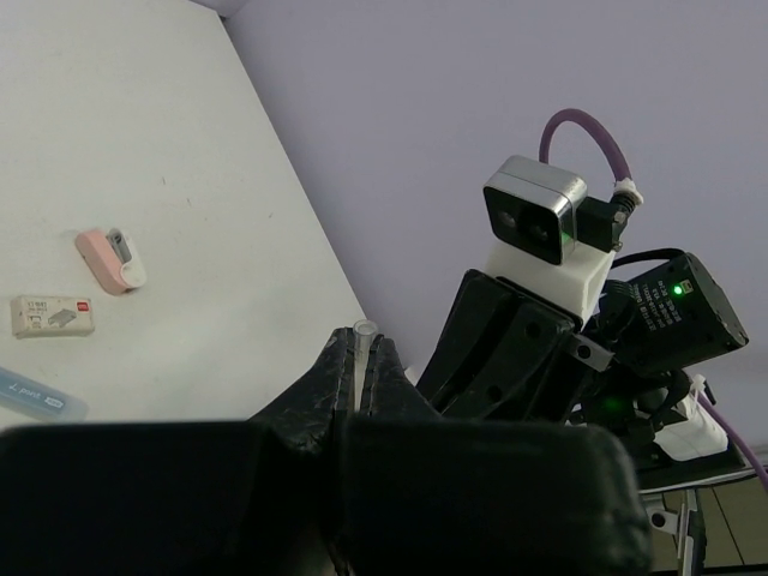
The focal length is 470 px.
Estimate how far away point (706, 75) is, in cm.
60.6
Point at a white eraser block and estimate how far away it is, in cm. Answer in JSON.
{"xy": [39, 317], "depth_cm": 36.9}
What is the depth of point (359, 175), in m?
0.813
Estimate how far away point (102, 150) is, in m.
0.493
